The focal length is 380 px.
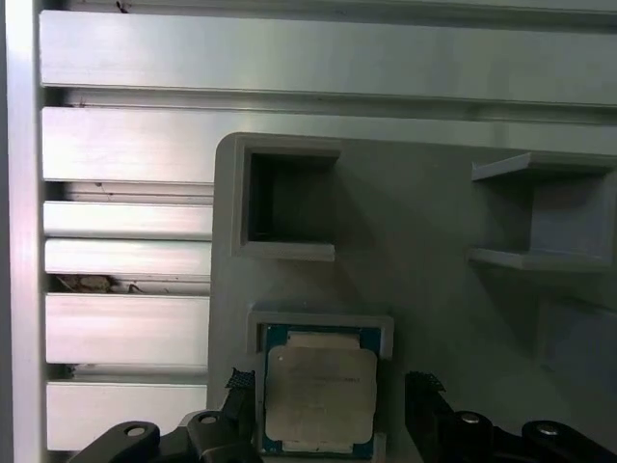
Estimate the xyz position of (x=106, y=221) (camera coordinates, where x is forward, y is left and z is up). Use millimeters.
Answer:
(164, 86, 7)

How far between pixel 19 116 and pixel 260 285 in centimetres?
12.4

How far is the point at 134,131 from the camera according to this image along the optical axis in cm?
16.1

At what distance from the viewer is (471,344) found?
165mm

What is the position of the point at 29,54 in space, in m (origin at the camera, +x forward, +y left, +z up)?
(0.158, 0.116, 0.076)

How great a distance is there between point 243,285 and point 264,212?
0.032 meters

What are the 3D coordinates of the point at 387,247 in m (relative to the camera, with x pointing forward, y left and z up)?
(0.161, -0.034, -0.004)

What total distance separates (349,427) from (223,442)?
7.3 centimetres

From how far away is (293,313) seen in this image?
0.151m

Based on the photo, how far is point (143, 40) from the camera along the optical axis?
0.159m

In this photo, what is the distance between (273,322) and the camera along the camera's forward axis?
14.9 cm

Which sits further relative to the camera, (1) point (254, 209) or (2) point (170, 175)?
(2) point (170, 175)

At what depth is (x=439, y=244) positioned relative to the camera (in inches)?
6.35

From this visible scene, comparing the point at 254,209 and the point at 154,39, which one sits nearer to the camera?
the point at 254,209

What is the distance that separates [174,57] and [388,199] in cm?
10.8

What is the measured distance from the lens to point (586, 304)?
14.5cm

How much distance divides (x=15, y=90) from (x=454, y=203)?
0.624 ft

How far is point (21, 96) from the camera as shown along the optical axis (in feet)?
0.521

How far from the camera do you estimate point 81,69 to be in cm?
15.9

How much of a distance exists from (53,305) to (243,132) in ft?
0.366

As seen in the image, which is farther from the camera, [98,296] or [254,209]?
[98,296]
